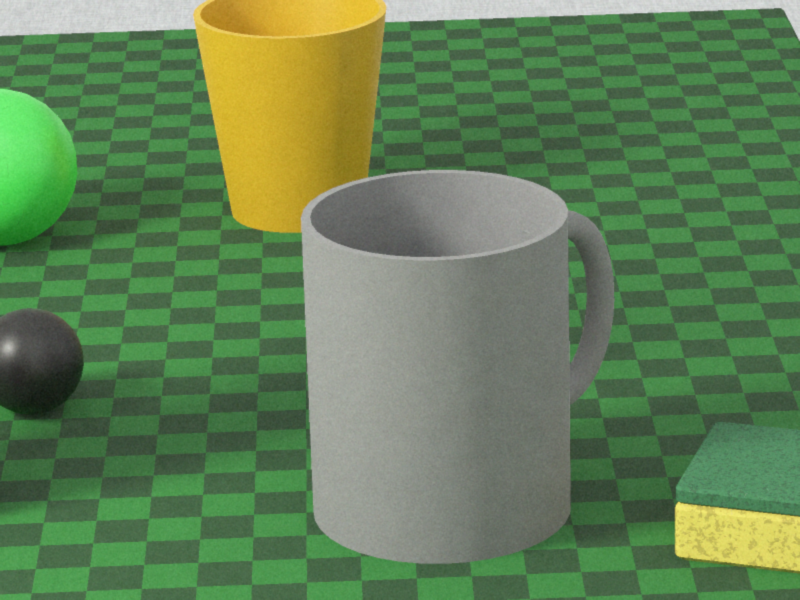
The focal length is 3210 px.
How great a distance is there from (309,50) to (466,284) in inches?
12.69

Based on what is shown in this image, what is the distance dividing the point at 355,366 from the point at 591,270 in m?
0.115

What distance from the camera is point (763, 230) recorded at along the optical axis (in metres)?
1.368

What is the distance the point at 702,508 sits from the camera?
3.486 feet

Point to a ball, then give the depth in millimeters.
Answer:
(37, 361), 1181 millimeters

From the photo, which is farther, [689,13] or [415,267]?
[689,13]

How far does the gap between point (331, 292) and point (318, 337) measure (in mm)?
21

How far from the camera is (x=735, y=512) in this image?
1.059 metres

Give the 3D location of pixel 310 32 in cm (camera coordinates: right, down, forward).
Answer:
(-4.0, -11.8, 141.6)

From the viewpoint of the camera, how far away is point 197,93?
1.572 m

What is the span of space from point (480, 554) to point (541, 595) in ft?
0.110

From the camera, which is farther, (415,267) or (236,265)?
(236,265)

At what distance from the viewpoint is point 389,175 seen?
1.115 metres

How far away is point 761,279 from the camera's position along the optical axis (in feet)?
4.310

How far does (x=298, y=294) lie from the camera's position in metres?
1.313

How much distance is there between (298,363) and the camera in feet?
4.080

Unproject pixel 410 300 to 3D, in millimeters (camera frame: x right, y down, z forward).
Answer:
(3, 0, 1042)

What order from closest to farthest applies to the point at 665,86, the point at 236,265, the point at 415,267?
the point at 415,267 < the point at 236,265 < the point at 665,86
